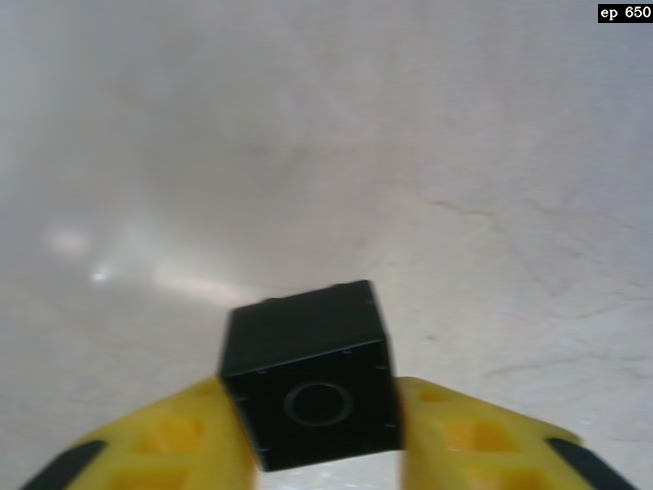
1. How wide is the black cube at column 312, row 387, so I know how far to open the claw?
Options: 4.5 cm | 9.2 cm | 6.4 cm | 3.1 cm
3.1 cm
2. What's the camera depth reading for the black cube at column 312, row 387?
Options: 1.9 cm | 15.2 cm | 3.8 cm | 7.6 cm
7.6 cm
